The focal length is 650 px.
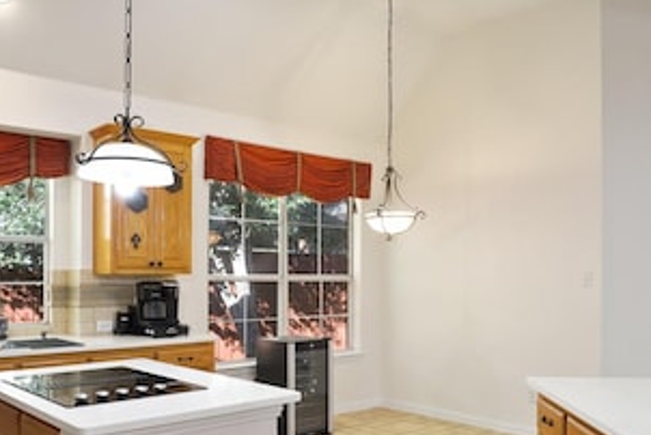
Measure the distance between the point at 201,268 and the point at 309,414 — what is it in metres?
1.55

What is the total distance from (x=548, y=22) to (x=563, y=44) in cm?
24

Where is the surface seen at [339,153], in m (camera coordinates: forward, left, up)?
(6.53, -0.13, 0.61)

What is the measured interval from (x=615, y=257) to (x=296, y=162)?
2806 mm

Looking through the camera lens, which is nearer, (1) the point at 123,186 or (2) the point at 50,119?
(1) the point at 123,186

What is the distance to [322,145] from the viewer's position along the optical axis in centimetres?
637

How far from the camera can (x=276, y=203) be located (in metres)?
6.20

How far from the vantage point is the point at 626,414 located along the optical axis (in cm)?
225

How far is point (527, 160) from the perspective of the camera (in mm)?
5602

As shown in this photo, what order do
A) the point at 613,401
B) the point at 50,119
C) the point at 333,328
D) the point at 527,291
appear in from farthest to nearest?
the point at 333,328
the point at 527,291
the point at 50,119
the point at 613,401

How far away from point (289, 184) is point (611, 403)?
395cm

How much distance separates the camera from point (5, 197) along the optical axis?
465 cm

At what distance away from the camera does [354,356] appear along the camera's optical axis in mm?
6444

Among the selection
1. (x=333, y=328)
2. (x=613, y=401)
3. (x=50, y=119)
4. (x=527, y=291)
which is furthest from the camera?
(x=333, y=328)

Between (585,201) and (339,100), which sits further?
(339,100)

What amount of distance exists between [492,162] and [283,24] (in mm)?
2185

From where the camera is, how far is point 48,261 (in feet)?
15.6

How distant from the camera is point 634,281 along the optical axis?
4.99 metres

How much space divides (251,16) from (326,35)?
748mm

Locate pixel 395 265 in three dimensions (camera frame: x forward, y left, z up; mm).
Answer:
(6723, -716, -519)

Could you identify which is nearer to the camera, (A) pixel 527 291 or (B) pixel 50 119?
(B) pixel 50 119

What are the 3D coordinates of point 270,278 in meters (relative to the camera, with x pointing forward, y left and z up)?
(6.07, 0.52, -0.59)

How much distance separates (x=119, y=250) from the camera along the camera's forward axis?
15.2 feet
